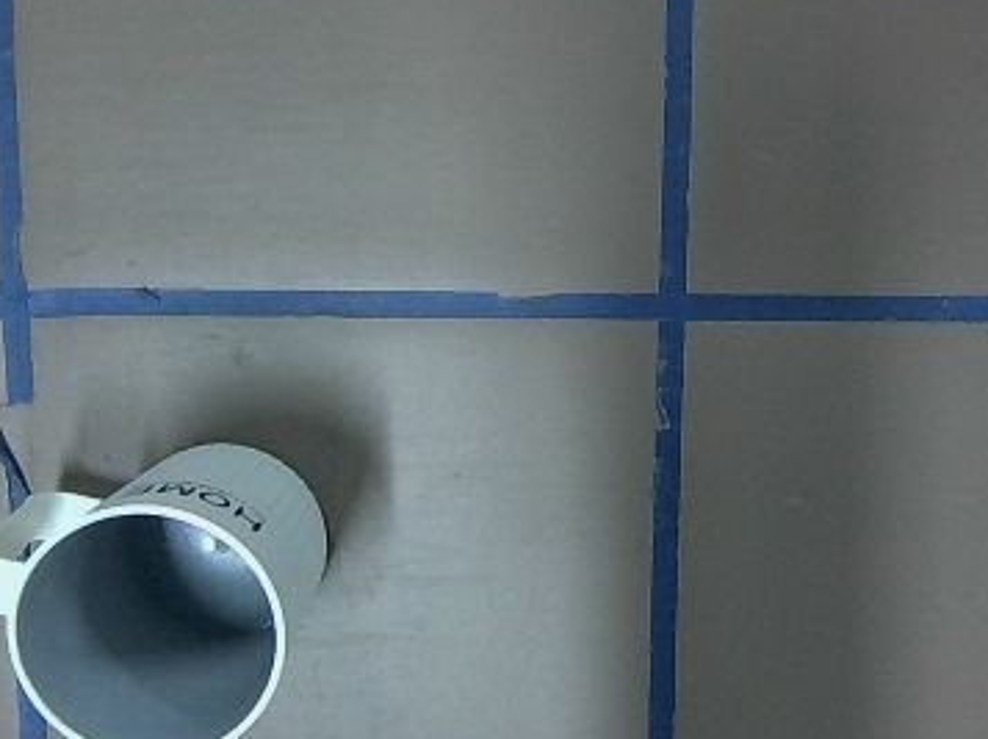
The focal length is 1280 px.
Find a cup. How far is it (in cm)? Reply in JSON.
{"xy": [150, 604], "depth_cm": 47.7}
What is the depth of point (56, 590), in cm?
41.2
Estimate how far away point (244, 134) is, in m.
0.463
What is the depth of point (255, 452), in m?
0.473
